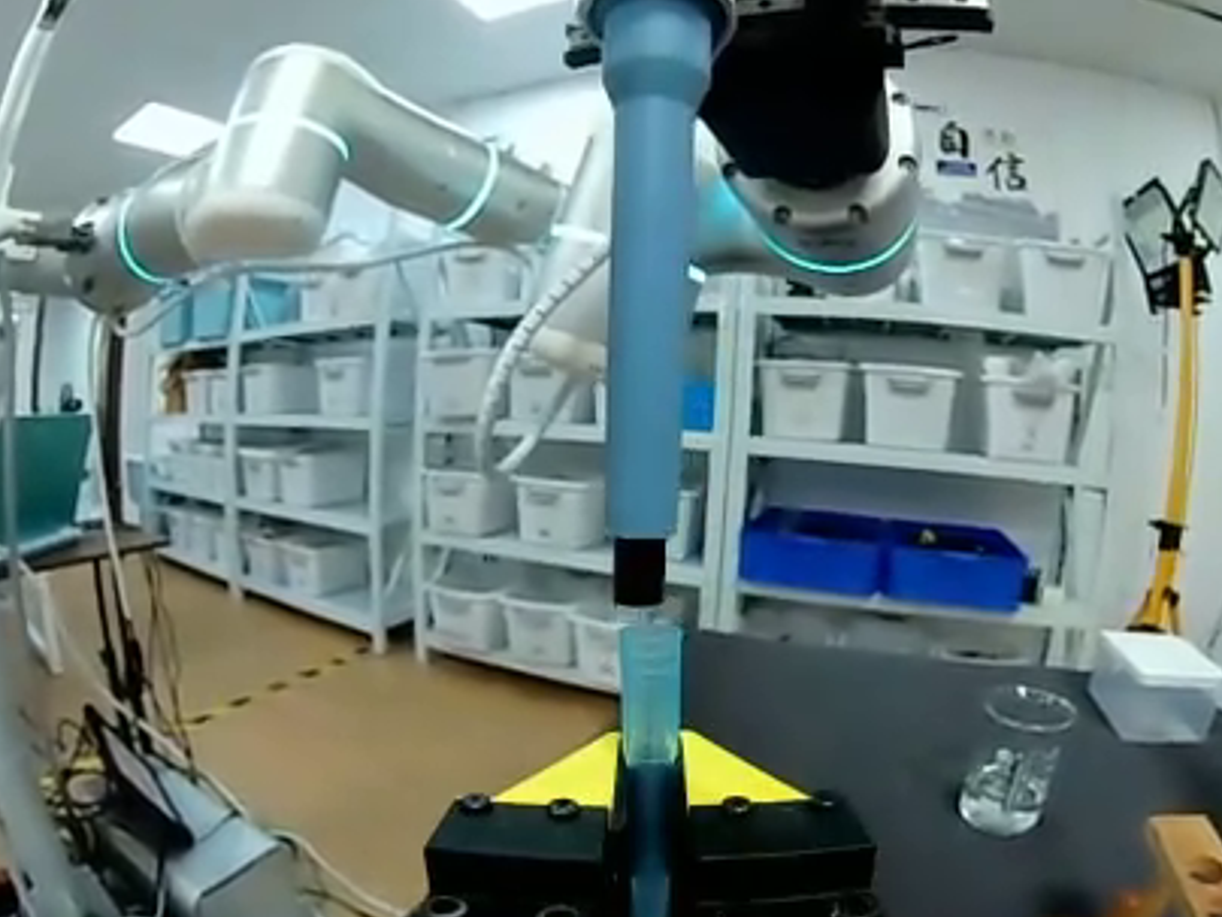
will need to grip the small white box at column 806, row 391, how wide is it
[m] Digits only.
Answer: 0.24
